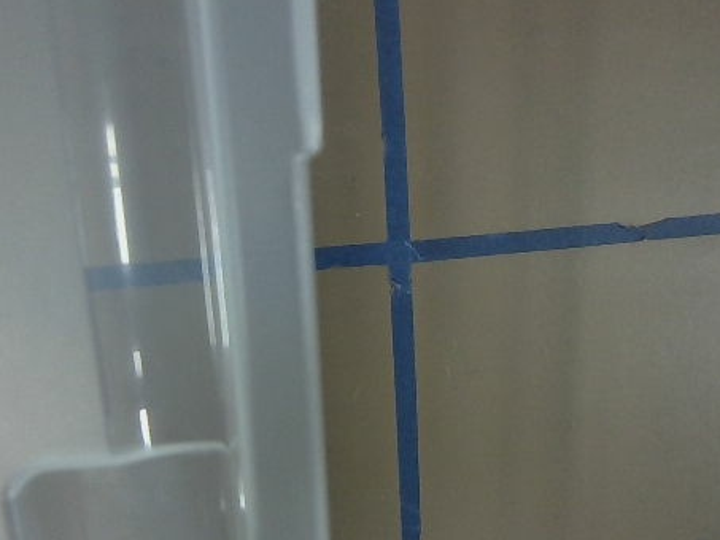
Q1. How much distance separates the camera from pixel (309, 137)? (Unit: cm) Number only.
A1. 30.4

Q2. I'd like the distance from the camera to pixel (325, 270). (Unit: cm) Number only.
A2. 32.0

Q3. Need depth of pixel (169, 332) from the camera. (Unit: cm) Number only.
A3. 31.9

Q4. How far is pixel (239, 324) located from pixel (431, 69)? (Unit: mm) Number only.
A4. 135

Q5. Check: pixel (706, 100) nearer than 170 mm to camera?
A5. No

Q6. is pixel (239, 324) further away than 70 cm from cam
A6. No

